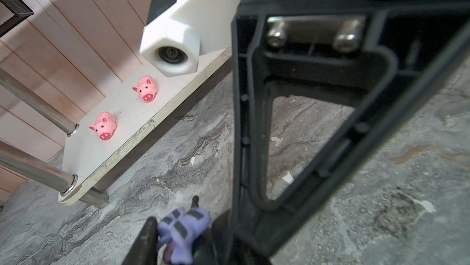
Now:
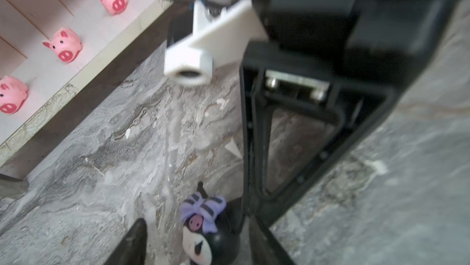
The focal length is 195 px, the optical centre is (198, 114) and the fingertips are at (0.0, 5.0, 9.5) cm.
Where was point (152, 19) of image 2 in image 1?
[214, 69]
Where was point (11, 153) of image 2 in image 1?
[106, 171]
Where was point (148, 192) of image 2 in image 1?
[216, 211]
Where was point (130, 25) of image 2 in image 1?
[198, 75]
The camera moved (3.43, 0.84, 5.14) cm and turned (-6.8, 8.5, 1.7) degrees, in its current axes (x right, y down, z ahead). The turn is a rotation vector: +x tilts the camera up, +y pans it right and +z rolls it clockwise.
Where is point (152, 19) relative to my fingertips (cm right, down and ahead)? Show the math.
Match in image 1: (214, 69)
Lens distortion: small
Corrected for the turn = (214, 69) rotated by (6.8, -8.5, -1.7) degrees = (183, 44)
Disparity in x = 183 − 152 = 31 px
Pixels from centre = 183 − 198 = -15 px
Depth = (focal length × move right − pixels from centre × move ahead) ÷ disparity = (195 × 3.43 − (-15) × 5.14) ÷ 31 = (668.85 − (-77.1)) ÷ 31 = 745.95 ÷ 31 = 24.1 cm
Right of the camera ≈ -5.7 cm
Down from the camera ≈ -11.0 cm
From the fingertips = (right, down, depth) − fingertips = (-5.7, -11.0, 24.1) − (0.0, 5.0, 9.5) = (-5.7, -16.0, 14.6) cm
If I closed now, would that point be between the fingertips? no
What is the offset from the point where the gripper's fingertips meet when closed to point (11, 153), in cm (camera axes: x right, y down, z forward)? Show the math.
Match in image 1: (106, 171)
Lens distortion: small
Corrected for the turn = (106, 171) rotated by (6.8, -8.5, -1.7) degrees = (73, 154)
Disparity in x = 73 − 11 = 62 px
Pixels from centre = 73 − 198 = -125 px
Depth = (focal length × move right − pixels from centre × move ahead) ÷ disparity = (195 × 3.43 − (-125) × 5.14) ÷ 62 = (668.85 − (-642.5)) ÷ 62 = 1311.35 ÷ 62 = 21.2 cm
Right of the camera ≈ -20.4 cm
Down from the camera ≈ 4.0 cm
From the fingertips = (right, down, depth) − fingertips = (-20.4, 4.0, 21.2) − (0.0, 5.0, 9.5) = (-20.4, -1.0, 11.7) cm
If I closed now, would that point be between the fingertips? no
